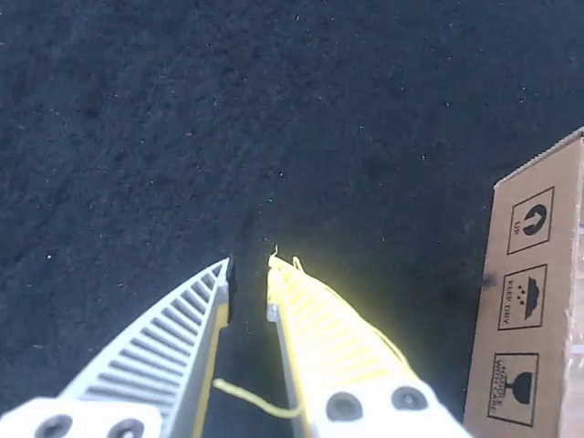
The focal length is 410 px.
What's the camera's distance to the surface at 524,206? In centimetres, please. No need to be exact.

17

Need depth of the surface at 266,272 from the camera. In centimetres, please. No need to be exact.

17

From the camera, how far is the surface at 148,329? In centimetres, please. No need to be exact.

10

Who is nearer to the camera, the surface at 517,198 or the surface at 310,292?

surface at 310,292

